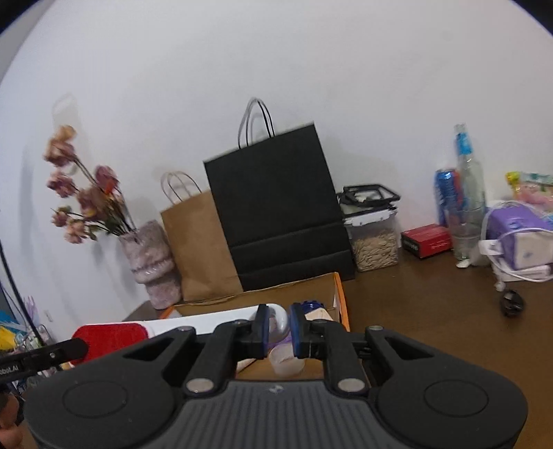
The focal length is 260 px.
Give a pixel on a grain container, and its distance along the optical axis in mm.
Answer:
[375,235], 495 mm

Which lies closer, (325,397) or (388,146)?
(325,397)

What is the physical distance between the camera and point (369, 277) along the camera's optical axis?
0.493 m

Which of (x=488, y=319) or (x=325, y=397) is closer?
(x=325, y=397)

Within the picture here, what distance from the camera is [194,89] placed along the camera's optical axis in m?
0.554

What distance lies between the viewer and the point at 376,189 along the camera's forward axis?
51.8 cm

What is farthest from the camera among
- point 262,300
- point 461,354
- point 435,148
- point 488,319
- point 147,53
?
point 147,53

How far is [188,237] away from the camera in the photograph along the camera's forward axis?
0.634 meters

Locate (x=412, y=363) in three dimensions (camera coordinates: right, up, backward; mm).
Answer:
(38, -32, -61)

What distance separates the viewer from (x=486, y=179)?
47.3 centimetres

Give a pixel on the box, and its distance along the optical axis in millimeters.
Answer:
[340, 301], 322 millimeters

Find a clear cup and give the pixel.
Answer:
(285, 361)

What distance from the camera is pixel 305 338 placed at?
0.096 meters

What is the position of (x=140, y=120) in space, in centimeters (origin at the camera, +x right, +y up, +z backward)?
(-40.1, 37.9, -60.9)

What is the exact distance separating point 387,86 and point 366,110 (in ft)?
0.277

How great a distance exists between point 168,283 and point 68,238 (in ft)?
1.068

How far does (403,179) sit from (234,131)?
1.370 feet

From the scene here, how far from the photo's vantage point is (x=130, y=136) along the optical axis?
632 millimetres

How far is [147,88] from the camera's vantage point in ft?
1.873

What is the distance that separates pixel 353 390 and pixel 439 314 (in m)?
0.345
